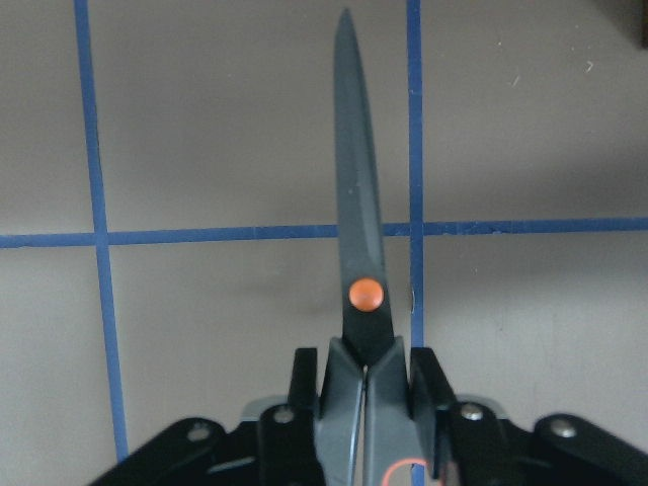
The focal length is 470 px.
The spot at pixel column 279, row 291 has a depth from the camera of 36.6 cm.
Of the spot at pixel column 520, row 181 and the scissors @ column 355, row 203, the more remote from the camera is the spot at pixel column 520, row 181.
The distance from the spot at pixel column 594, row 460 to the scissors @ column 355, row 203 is 8.7 cm.
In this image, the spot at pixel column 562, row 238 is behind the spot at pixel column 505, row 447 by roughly 25.7 cm.
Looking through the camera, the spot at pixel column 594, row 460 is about 9.5 cm away.
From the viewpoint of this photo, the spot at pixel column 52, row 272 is 37.1 cm away.
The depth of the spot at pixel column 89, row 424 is 38.4 cm.
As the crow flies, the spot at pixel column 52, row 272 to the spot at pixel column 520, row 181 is 37.1 cm.
